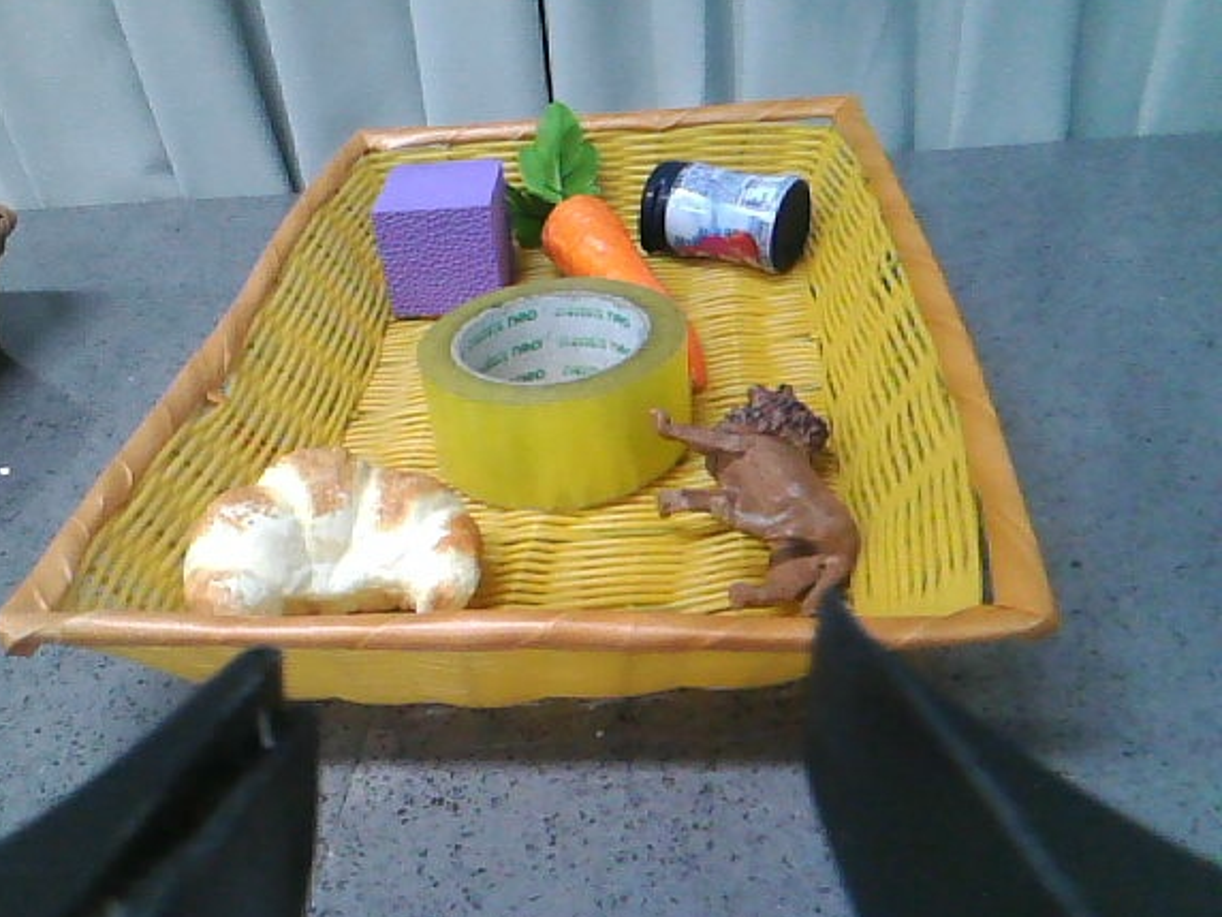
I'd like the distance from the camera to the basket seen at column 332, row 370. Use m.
0.497

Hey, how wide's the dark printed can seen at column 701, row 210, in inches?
1.7

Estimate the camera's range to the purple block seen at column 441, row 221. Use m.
0.514

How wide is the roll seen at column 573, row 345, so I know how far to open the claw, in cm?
10.4

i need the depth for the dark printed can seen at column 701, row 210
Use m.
0.538

